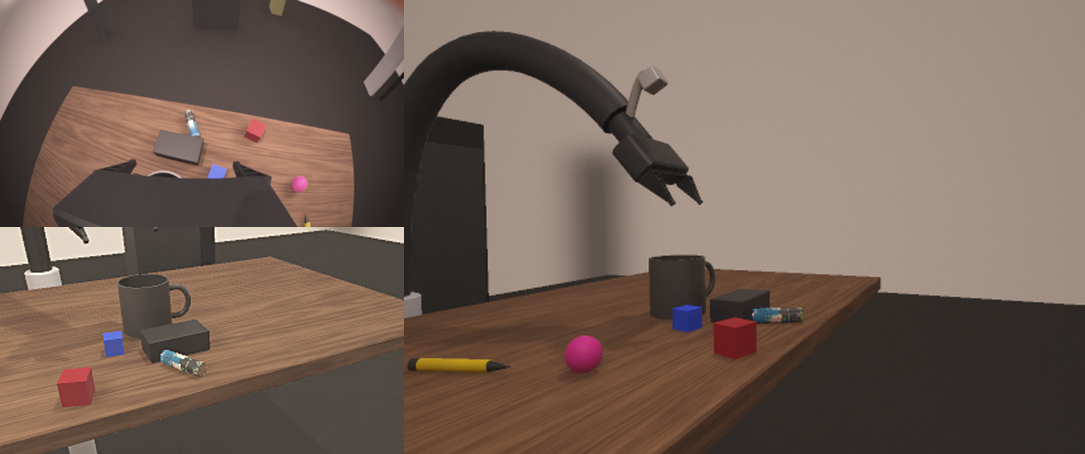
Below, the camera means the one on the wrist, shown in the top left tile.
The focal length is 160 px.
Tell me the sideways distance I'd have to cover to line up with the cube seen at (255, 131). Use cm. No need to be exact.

right by 13

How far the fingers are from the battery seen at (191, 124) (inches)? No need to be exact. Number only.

8

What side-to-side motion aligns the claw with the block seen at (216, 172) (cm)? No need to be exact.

right by 5

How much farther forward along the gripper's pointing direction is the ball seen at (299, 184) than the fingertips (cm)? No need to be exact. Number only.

8

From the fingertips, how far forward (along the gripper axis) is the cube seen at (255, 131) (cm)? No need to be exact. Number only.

17

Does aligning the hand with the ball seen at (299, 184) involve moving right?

Yes.

